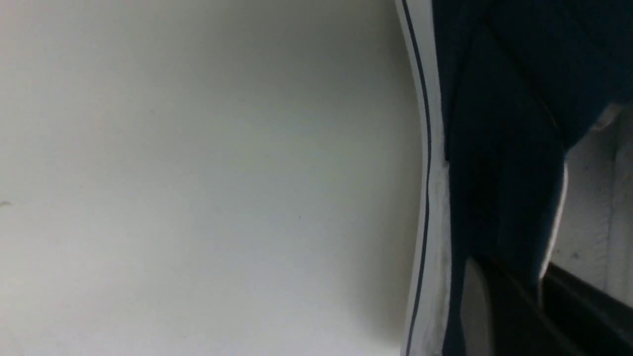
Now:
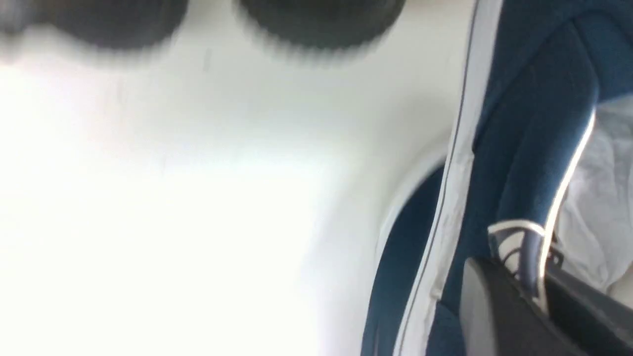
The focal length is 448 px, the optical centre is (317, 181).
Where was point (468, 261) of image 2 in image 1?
on the gripper
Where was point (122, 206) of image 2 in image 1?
out of view
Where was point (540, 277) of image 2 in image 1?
on the gripper
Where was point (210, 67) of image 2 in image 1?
out of view
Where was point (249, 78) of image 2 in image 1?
out of view
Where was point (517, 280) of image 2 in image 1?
on the gripper
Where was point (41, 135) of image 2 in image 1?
out of view
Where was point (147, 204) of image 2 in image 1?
out of view
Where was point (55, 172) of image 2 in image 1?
out of view
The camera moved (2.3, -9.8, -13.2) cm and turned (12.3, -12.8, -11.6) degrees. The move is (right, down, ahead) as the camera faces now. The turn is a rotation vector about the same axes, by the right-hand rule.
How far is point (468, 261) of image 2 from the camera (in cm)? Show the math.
In image 1: it moves with the camera, so can't triangulate
Depth ≈ 12.0 cm
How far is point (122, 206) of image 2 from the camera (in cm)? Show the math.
In image 1: out of view, so can't triangulate
Depth ≈ 32.5 cm
